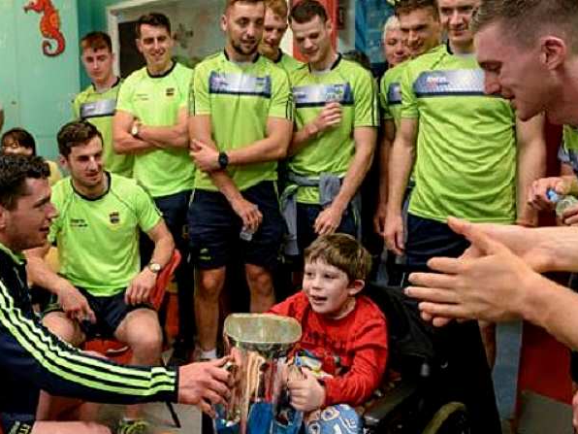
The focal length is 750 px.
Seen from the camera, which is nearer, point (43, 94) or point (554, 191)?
point (554, 191)

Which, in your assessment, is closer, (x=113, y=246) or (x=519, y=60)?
(x=519, y=60)

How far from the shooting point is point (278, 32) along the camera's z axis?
11.8 ft

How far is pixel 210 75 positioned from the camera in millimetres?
3313

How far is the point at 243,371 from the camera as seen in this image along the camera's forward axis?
5.52 ft

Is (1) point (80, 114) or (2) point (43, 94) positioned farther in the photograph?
(2) point (43, 94)

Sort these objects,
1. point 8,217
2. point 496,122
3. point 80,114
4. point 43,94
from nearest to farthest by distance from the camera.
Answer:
point 8,217 → point 496,122 → point 80,114 → point 43,94

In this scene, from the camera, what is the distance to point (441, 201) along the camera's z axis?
113 inches

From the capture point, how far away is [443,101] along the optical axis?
2.81m

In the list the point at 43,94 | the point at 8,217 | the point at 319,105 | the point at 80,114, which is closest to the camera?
the point at 8,217

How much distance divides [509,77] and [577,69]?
0.12 meters

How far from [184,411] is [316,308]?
1.20 m

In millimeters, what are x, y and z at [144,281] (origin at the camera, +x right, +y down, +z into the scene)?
(-566, 252, 2913)

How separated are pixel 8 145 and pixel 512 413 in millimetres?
2705

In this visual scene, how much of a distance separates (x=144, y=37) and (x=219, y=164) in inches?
35.3

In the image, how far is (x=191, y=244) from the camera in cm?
340

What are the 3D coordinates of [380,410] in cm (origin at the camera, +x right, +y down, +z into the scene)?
(25, 52, 201)

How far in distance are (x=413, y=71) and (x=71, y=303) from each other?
1.59 metres

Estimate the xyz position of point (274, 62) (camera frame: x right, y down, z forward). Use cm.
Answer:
(-7, -72, 347)

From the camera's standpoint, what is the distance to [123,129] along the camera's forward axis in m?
3.60

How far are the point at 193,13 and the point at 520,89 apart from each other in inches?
172

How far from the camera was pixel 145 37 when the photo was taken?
3684 mm

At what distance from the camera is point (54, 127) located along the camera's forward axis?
18.5ft
